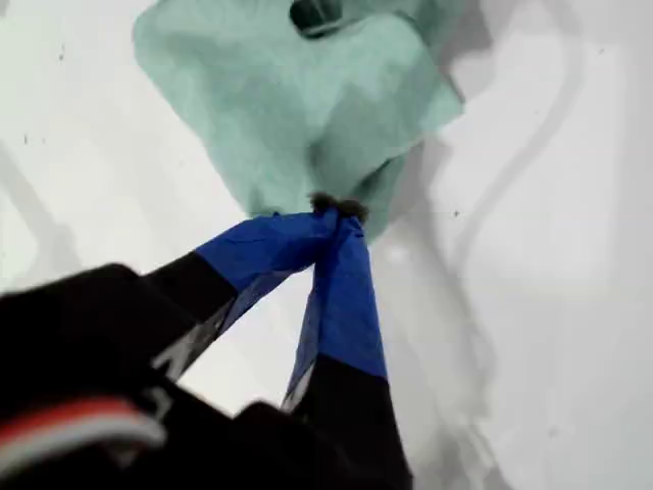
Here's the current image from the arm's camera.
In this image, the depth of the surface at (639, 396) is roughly 0.277 metres.
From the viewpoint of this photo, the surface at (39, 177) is 0.391 metres away.
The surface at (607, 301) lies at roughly 0.270 metres from the camera.
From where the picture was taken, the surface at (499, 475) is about 0.322 metres away.
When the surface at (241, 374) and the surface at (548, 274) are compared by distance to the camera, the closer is the surface at (548, 274).
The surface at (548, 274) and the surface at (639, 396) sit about 0.085 metres from each other.
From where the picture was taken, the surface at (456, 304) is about 0.303 metres away.
